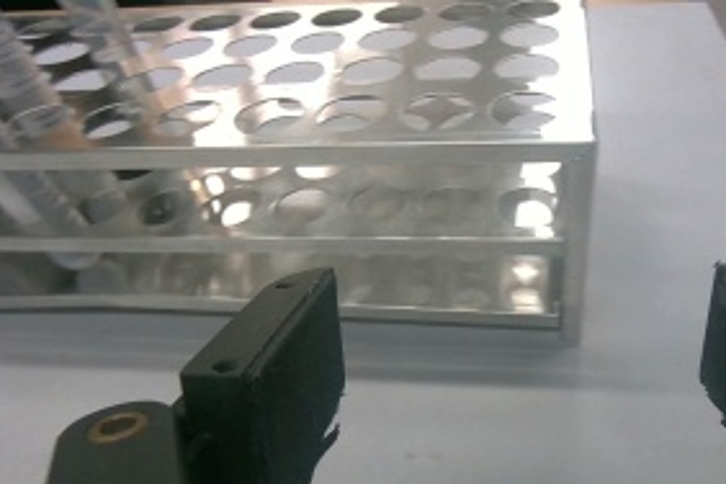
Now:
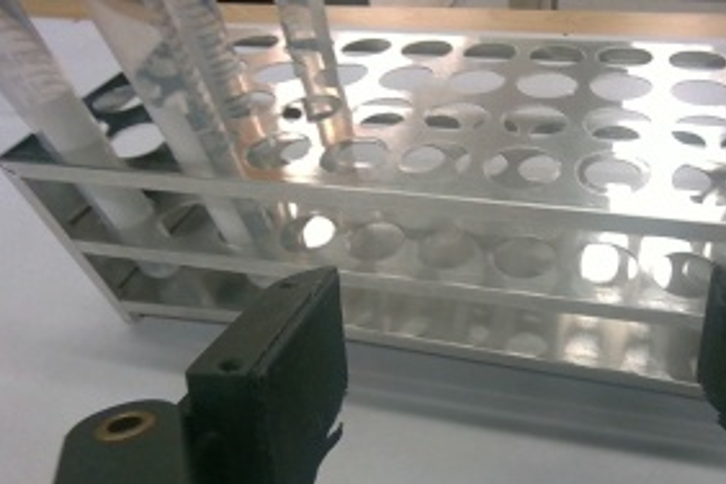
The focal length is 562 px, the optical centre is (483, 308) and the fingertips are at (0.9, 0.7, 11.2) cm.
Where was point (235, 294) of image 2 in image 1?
[76, 277]
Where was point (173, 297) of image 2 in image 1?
out of view
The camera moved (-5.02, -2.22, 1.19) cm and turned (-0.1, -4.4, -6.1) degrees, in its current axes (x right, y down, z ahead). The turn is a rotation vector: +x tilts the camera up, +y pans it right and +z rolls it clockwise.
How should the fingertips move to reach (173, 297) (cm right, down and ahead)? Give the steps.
Match in image 1: out of view, so can't triangulate
Depth ≈ 20.4 cm
Right of the camera = (x - centre x) * depth / focal length = (173 - 483) * 20.4 / 562 = -11.3 cm
Down from the camera = (y - centre y) * depth / focal length = (297 - 308) * 20.4 / 562 = -0.4 cm
Offset = (right, down, depth) - fingertips = (-11.3, -0.4, 20.4) - (0.9, 0.7, 11.2) = (-12.2, -1.1, 9.2) cm
Would closing now pinch that exact spot? no
